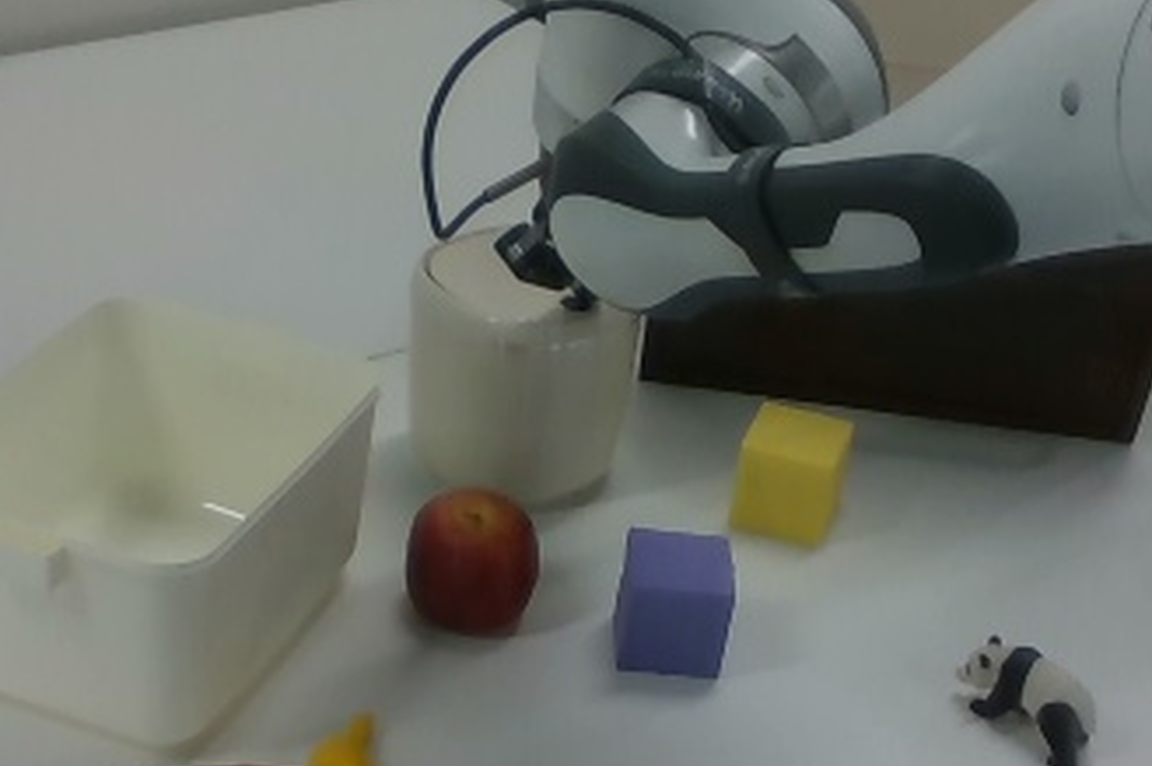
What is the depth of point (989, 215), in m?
0.822
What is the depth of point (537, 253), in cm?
120.8
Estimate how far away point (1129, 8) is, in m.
0.781
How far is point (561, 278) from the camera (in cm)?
123.7
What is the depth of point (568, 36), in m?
1.025
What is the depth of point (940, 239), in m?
0.837
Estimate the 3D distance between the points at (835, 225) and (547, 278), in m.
0.376
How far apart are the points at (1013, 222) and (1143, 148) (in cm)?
6.7
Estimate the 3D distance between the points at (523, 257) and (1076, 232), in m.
0.432
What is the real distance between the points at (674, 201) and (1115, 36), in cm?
21.1
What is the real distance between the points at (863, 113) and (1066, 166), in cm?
20.5
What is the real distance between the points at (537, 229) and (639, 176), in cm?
26.1
